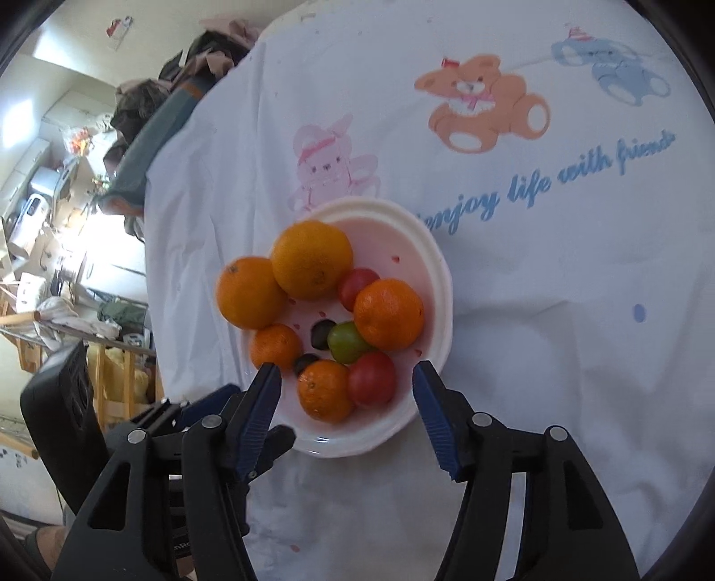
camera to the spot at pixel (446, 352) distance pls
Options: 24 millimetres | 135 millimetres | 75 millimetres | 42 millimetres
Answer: 135 millimetres
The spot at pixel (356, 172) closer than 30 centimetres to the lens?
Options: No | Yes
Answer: Yes
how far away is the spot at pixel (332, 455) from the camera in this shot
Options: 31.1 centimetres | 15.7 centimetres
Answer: 15.7 centimetres
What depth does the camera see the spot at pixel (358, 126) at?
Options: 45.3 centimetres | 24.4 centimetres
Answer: 24.4 centimetres
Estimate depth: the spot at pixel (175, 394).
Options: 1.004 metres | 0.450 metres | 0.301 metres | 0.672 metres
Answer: 0.301 metres
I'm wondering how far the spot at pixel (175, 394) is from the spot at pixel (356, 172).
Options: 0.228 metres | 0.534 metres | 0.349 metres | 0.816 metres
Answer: 0.349 metres
